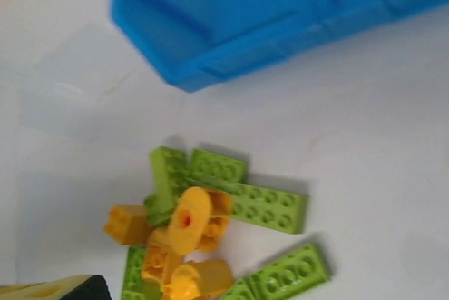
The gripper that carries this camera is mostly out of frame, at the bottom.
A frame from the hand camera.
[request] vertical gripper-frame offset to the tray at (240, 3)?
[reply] Roughly 58 mm up.
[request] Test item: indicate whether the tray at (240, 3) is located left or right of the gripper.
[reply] I'm going with left.
